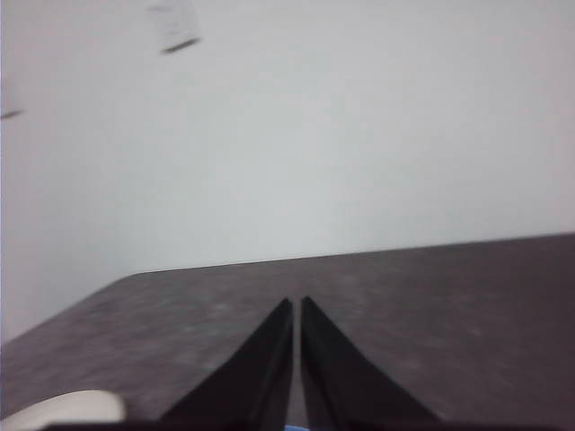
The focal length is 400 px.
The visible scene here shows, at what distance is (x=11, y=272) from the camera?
1221 millimetres

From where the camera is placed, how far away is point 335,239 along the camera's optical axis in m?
0.805

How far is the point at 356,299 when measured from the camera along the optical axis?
1.997 feet

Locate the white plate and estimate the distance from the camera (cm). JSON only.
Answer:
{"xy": [66, 409], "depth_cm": 48.2}

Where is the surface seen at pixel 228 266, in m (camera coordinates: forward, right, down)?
(0.927, -0.151, 0.119)

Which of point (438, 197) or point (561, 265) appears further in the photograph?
point (438, 197)

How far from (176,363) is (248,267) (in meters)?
0.345

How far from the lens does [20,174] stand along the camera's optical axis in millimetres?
1057

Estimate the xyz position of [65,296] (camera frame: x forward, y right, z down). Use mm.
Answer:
(1167, -658, 237)

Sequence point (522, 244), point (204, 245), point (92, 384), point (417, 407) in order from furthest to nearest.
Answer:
1. point (204, 245)
2. point (522, 244)
3. point (92, 384)
4. point (417, 407)

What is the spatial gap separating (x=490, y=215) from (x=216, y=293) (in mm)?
508

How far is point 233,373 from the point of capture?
8.0cm

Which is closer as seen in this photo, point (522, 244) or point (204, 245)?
point (522, 244)

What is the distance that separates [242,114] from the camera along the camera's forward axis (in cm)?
79.1

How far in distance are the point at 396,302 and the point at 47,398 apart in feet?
1.626

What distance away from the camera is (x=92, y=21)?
2.759ft

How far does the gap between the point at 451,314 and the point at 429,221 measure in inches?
9.76

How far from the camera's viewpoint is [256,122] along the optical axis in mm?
786
